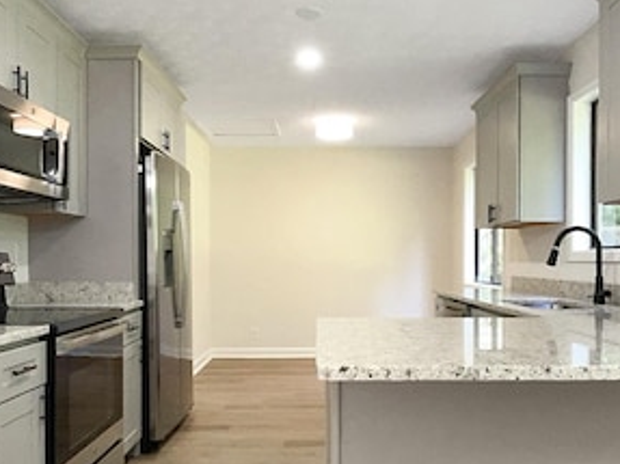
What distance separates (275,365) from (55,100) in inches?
182

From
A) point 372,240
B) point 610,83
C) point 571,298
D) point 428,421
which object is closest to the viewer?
point 428,421

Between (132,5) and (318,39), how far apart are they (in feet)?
3.48

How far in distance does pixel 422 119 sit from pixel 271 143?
1927mm

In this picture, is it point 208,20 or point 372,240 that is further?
point 372,240

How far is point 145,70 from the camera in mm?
4550

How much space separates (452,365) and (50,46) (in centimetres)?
301

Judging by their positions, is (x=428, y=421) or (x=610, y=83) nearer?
(x=428, y=421)

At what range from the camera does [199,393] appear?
637 centimetres

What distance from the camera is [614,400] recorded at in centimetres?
195

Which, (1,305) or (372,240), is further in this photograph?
(372,240)

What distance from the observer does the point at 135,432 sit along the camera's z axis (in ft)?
13.6

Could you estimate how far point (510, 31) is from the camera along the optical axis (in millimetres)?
4173

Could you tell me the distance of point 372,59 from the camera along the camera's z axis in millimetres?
4789

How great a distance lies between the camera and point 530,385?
195cm

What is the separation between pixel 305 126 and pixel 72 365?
449 cm

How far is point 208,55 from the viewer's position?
15.4 ft

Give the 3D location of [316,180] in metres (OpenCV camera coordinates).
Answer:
(0.07, -0.55, 8.50)

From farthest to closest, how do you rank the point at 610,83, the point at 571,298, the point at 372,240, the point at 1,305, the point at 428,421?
1. the point at 372,240
2. the point at 571,298
3. the point at 1,305
4. the point at 610,83
5. the point at 428,421

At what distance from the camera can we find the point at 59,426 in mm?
2827

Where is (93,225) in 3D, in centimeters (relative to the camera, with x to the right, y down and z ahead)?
(-118, -3, 423)

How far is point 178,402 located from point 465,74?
2842 millimetres

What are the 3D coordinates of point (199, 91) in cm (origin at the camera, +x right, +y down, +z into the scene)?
(-80, -100, 572)
